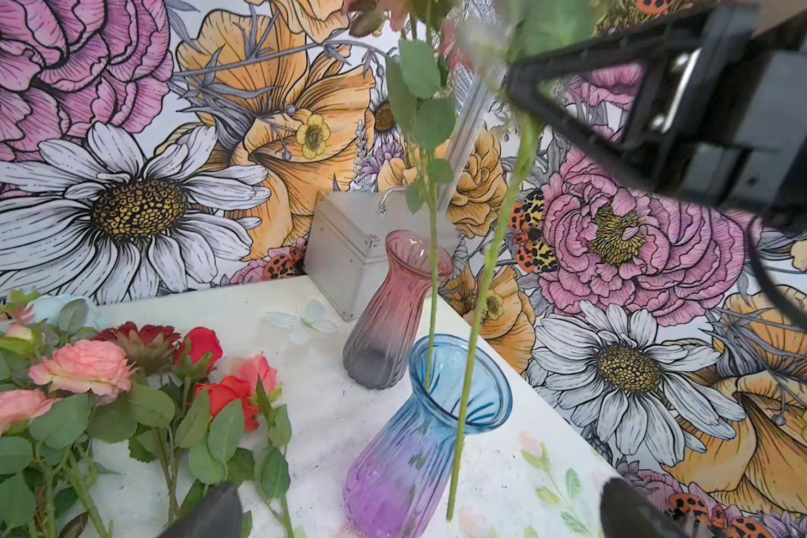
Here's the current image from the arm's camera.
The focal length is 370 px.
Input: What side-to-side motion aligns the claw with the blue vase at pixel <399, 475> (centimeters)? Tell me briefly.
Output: Looks like 2.6 cm left.
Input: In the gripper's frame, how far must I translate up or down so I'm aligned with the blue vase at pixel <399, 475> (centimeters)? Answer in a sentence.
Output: The gripper should go 22.2 cm down.
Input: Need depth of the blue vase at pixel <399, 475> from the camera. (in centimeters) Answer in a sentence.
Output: I'd say 36.0 cm.
